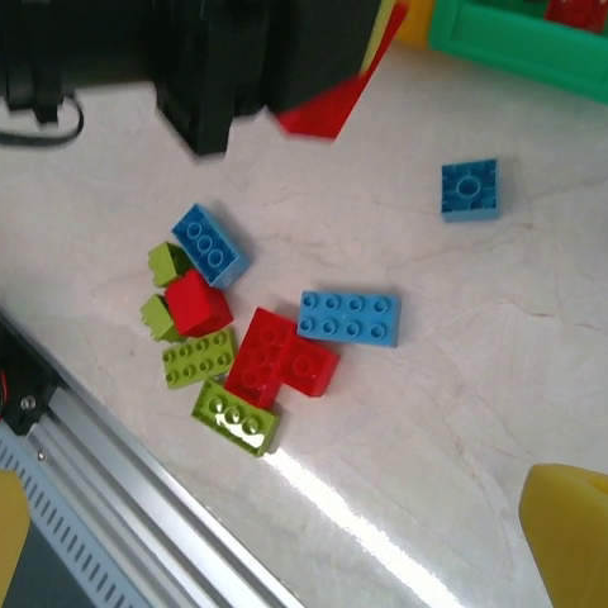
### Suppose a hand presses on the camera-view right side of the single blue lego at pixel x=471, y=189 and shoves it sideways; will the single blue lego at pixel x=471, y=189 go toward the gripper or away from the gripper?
Toward the gripper

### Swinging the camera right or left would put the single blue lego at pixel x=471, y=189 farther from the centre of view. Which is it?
Left

